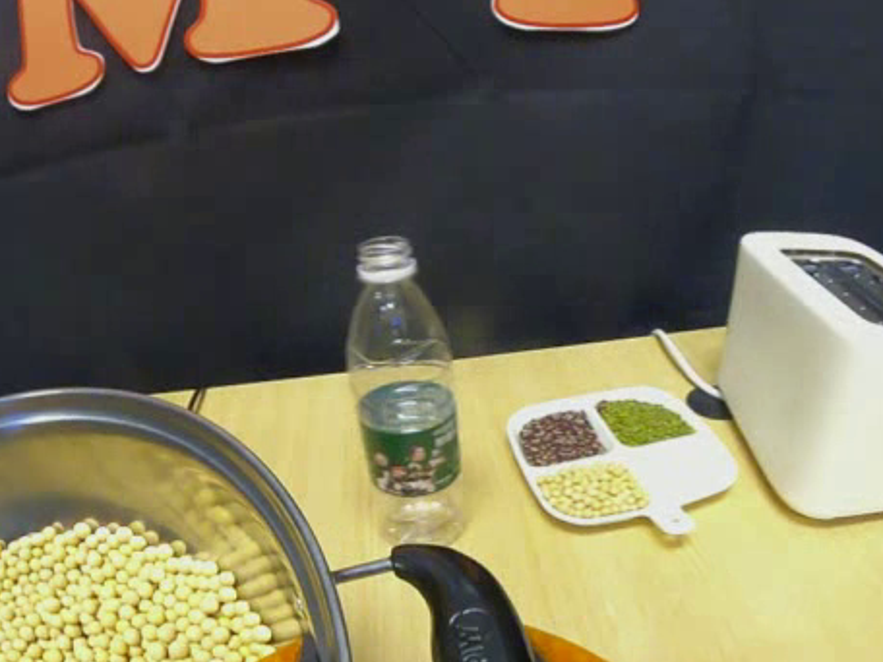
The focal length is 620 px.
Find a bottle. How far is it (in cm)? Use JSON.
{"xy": [395, 330], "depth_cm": 32.5}
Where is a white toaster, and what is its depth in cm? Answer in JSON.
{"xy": [852, 345], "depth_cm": 28.8}
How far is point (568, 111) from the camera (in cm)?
57.6
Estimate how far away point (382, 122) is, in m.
0.567
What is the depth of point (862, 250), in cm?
40.1
